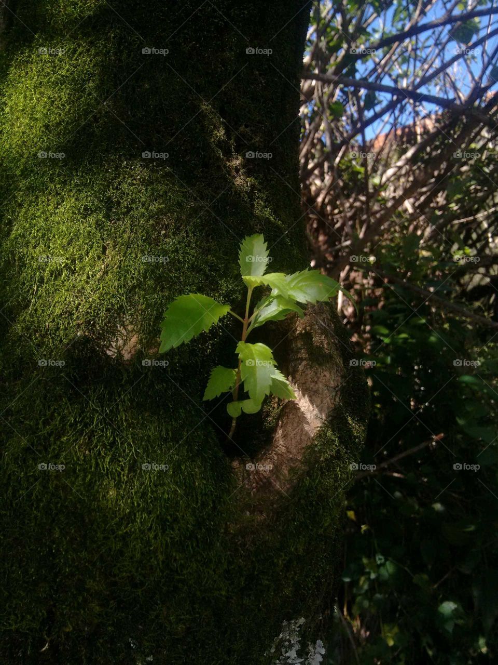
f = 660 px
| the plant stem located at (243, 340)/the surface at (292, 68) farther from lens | The surface at (292, 68) |
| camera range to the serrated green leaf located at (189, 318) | 20.6 in |
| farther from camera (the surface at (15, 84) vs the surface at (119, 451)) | The surface at (15, 84) |
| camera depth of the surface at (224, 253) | 24.2 in |
